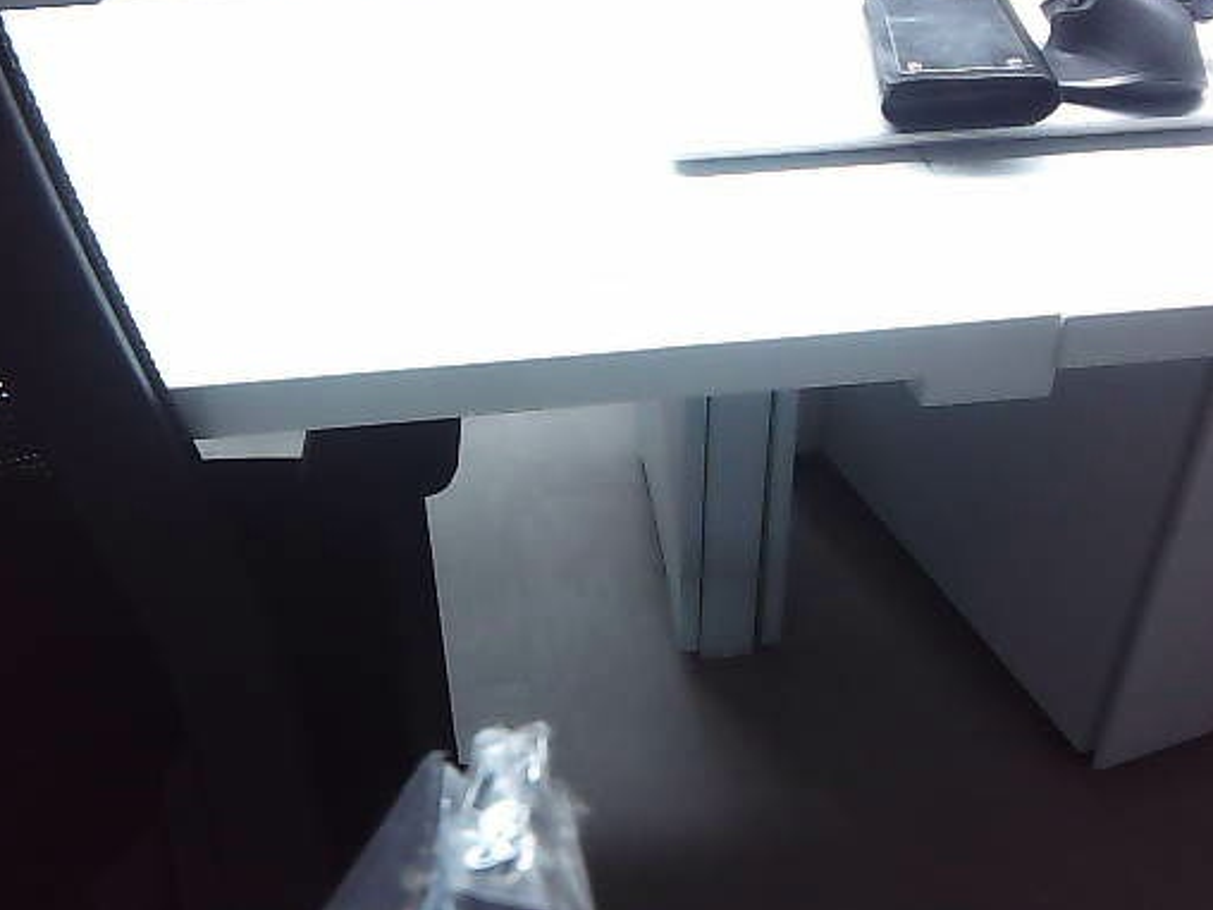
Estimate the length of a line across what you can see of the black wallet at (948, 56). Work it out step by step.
Real size ≈ 8.3 cm
Edge pixels: (875, 61), (1040, 50)
Size in pixels = √((1040 - 875)² + (61 - 50)²) = 165 px
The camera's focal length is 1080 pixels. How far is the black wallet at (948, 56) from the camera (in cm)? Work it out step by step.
Depth = focal length · real size / size in pixels = 1080 · 8.3 / 165 = 54.3 cm
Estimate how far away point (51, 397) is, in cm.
37.6
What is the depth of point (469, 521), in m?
1.650
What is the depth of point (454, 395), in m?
0.433
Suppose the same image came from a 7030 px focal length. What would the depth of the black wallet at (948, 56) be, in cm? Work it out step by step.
Depth = focal length · real size / size in pixels = 7030 · 8.3 / 165 = 353.6 cm
